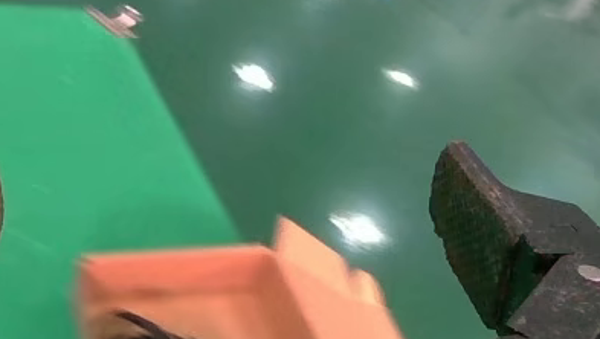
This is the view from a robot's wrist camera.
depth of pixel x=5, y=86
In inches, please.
25.3 in.
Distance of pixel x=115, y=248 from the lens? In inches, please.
Estimated at 21.8 in.
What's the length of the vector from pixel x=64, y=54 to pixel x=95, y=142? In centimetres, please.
Roughly 15.2 cm.
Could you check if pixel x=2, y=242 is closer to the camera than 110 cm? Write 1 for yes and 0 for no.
1
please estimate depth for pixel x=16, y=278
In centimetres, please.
48.9 cm or so.
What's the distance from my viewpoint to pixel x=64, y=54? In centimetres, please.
The depth is 72.4 cm.
